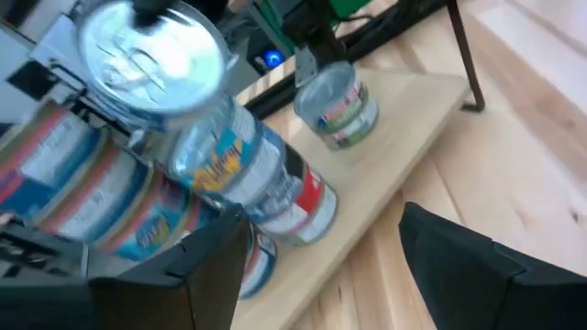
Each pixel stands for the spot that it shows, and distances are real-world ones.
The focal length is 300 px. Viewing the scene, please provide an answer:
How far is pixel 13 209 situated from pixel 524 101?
0.448 metres

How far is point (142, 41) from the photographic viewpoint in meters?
0.191

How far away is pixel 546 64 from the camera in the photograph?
31.6cm

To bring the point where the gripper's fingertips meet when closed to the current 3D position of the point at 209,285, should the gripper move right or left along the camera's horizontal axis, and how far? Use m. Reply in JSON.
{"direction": "left", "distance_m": 0.031}

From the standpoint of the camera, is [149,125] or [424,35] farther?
[424,35]

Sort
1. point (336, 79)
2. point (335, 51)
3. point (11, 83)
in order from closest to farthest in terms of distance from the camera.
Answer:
point (336, 79), point (335, 51), point (11, 83)

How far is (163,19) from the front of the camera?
19.6cm

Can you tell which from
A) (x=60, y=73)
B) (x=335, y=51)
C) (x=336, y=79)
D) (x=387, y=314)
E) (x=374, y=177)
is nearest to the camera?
(x=387, y=314)

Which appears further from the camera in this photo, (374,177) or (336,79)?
(336,79)

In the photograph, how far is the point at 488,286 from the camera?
0.206 feet

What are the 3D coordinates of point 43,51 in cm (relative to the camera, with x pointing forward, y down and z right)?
(359.4, -142.1, -309.2)

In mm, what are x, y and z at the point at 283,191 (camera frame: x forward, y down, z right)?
(264, 21, -11)

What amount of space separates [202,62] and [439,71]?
1.113 feet

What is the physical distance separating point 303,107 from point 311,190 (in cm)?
11.3

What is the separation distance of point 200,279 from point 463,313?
0.206ft

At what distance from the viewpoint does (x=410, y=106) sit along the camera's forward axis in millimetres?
337

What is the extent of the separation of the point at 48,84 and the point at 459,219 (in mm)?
4226

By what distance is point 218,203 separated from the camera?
0.868 ft

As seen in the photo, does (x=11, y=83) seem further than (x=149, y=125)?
Yes

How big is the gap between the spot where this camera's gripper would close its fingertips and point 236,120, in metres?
0.143

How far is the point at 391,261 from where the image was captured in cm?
29.9

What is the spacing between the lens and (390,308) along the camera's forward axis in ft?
0.902

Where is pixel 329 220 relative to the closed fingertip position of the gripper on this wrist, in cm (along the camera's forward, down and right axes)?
(19.7, 3.5, 2.4)

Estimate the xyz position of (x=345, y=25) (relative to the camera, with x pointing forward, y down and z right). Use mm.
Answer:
(665, -321, 110)

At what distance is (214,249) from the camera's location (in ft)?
0.234

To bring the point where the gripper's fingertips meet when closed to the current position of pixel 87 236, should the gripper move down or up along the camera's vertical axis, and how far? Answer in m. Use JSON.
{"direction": "down", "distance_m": 0.031}

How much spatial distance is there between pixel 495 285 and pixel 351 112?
0.287 meters
